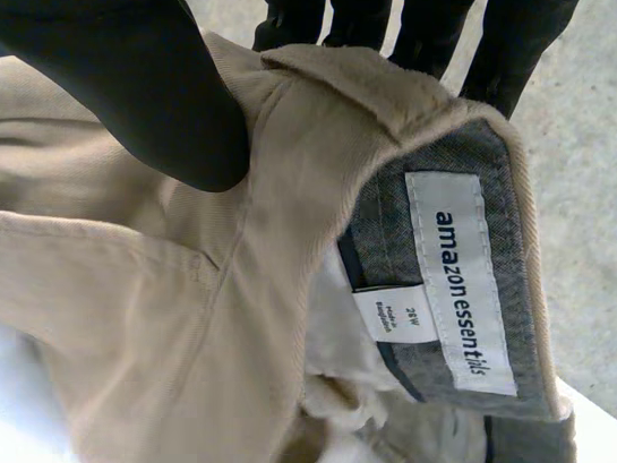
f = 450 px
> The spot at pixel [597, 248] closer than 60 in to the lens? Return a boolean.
true
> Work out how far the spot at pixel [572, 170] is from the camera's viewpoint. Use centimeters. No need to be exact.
58 cm
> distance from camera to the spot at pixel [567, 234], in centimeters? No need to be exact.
60 cm
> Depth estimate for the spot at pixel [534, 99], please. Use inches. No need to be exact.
23 in
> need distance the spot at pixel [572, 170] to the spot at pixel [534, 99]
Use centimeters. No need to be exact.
11 cm
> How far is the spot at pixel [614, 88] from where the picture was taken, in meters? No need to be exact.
0.55 m
